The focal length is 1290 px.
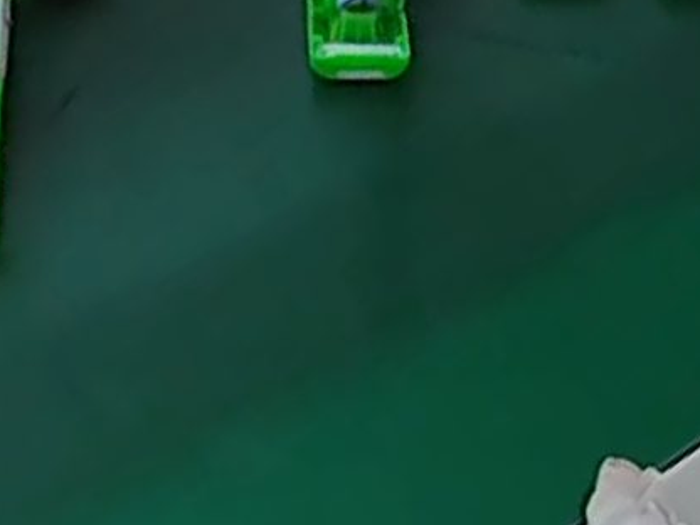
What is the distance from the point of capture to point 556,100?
0.59 m

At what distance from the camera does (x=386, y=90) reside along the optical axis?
570 millimetres

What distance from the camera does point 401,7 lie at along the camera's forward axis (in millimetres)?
568

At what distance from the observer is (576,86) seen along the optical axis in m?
0.59

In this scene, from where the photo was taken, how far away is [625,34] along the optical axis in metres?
0.61

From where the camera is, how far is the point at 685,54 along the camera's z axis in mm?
613

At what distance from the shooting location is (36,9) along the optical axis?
57.4 centimetres

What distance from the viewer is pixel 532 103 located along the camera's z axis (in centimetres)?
58.9
